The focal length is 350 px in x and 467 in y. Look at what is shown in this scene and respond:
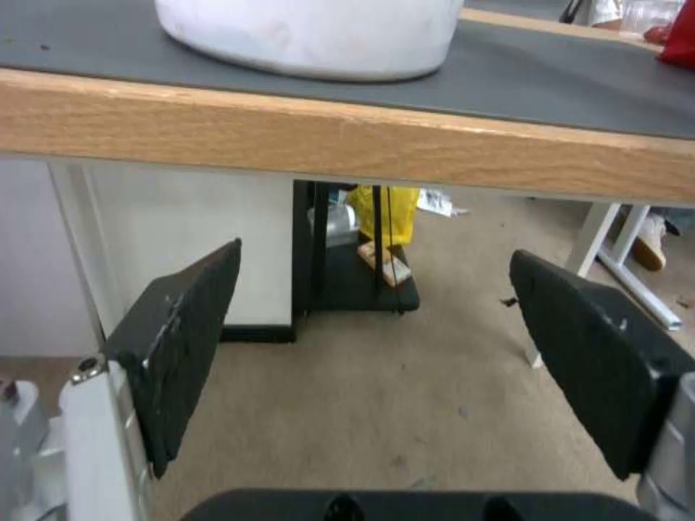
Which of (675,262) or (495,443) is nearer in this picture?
(495,443)

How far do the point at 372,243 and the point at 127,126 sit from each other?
122.9cm

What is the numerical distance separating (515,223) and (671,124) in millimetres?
1768

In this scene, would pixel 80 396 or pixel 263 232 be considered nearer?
pixel 80 396

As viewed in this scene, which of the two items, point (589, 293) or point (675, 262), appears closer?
point (589, 293)

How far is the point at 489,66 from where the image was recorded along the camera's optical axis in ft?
0.917

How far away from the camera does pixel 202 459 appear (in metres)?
0.865

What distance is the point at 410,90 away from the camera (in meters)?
0.199

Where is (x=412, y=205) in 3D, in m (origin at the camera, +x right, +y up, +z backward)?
(0.260, 0.170, -1.412)

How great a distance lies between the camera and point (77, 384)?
0.234 feet

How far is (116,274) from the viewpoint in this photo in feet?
3.188

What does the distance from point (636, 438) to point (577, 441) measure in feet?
3.804

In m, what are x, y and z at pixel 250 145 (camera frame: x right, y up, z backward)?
(-0.044, 0.040, -0.160)

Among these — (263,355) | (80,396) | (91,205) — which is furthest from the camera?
(263,355)

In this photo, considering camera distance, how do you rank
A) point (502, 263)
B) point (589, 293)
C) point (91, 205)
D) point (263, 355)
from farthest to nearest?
1. point (502, 263)
2. point (263, 355)
3. point (91, 205)
4. point (589, 293)

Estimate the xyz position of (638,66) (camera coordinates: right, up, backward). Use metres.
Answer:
(0.322, 0.162, -0.387)

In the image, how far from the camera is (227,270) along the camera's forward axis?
0.389 feet

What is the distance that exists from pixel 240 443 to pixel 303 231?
50.0 centimetres

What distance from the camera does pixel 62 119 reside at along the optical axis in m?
0.148

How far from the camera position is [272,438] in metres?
0.917

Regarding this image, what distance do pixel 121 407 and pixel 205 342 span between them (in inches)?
1.25

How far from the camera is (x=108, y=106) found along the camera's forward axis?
0.484 feet

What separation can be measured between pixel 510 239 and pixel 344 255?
892 millimetres
